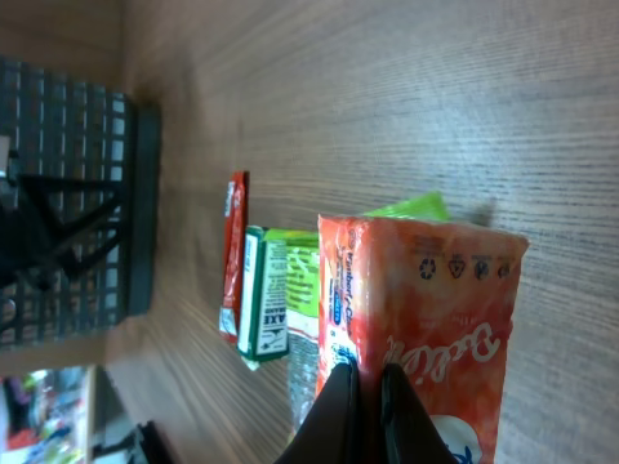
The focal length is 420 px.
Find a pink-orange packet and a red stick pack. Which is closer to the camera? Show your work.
Pink-orange packet: at (418, 277), depth ≈ 8.9 cm
Red stick pack: at (237, 186), depth ≈ 38.0 cm
Comparison: 8.9 < 38.0
Answer: pink-orange packet
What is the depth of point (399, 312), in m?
0.087
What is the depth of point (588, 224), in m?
0.155
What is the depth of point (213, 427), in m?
0.428
